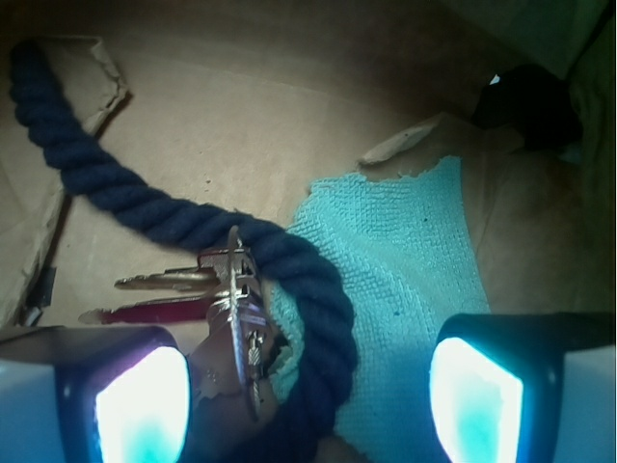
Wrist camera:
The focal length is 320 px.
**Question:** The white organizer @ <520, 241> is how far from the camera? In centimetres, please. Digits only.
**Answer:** Not in this picture.

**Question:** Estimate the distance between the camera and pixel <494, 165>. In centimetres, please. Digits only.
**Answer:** 11.7

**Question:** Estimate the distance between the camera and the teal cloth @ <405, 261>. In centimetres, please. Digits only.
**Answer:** 11.2

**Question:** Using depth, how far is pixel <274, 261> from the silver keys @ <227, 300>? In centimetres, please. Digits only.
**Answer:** 2.0

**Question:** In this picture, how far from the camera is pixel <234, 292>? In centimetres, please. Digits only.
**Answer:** 10.3

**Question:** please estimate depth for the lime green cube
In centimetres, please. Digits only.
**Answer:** Can't see any lime green cube.

